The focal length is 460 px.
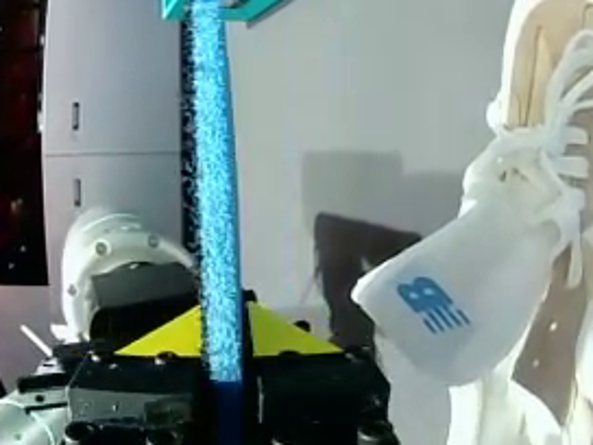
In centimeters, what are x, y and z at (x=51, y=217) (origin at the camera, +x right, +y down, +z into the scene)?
(-135.0, 0.7, 231.5)

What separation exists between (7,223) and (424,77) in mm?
2569

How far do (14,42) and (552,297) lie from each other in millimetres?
2695

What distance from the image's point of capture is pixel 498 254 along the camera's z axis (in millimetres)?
163

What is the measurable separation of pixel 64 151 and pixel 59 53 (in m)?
0.551

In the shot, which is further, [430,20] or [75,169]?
[75,169]

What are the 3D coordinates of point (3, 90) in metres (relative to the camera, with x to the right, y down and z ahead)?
(-1.603, -0.681, 2.090)

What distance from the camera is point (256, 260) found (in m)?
0.757

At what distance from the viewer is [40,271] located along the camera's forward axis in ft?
7.756

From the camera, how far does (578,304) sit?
0.156 meters

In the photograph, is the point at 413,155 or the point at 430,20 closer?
the point at 430,20

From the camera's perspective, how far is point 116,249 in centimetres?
25.9

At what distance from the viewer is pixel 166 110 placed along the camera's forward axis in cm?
245.8

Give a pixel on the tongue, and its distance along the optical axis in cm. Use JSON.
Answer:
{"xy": [437, 304], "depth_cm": 15.4}

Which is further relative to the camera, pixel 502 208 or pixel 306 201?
pixel 306 201

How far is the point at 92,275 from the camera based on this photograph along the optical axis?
0.232m

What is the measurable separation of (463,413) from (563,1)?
0.680ft

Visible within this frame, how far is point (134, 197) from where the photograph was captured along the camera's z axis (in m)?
2.459
